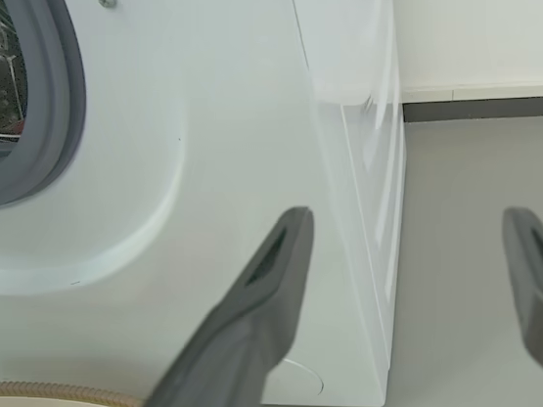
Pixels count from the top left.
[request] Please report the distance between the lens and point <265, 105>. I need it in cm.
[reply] 27.8 centimeters
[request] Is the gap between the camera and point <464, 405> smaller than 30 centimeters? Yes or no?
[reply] no
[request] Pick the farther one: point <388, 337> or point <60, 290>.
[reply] point <388, 337>
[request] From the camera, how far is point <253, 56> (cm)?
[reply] 25.9 centimeters
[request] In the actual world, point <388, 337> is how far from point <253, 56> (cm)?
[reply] 39.5 centimeters
